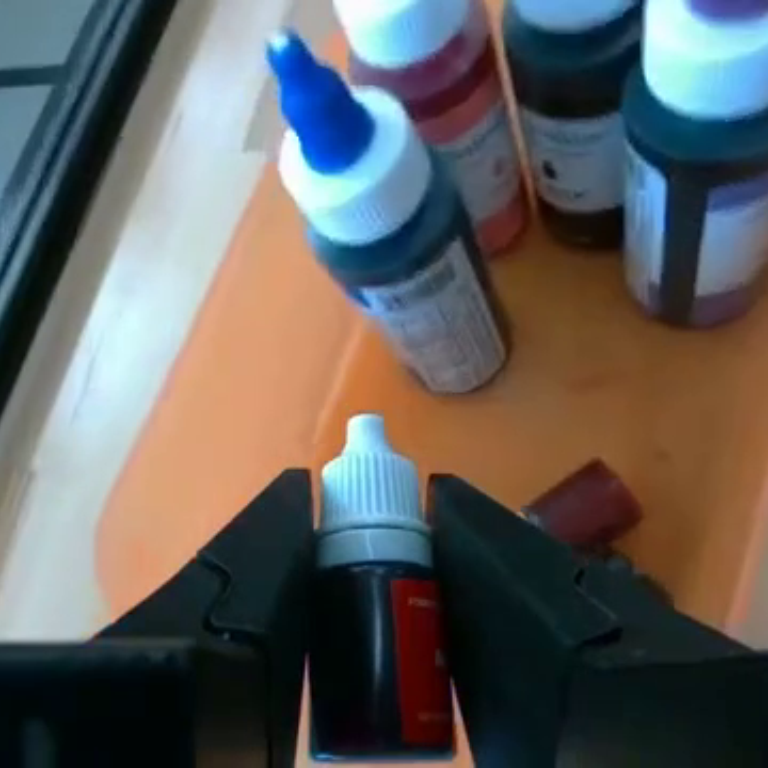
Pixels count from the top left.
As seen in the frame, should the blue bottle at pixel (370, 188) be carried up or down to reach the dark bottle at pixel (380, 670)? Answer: down
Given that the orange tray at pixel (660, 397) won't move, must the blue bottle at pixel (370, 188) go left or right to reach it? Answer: right
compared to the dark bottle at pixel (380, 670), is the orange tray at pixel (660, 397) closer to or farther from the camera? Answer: farther
